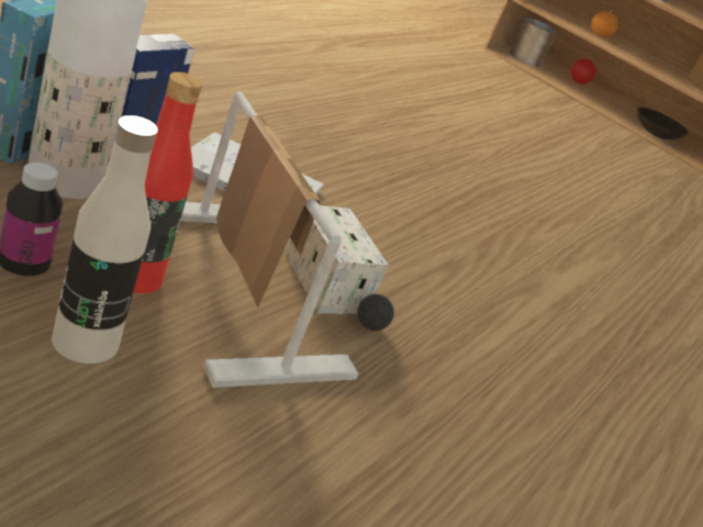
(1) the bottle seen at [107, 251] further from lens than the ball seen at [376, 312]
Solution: No
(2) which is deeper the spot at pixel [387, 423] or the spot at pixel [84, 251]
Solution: The spot at pixel [387, 423]
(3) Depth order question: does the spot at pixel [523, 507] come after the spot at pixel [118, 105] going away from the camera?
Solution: No
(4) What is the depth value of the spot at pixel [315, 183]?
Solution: 122 centimeters
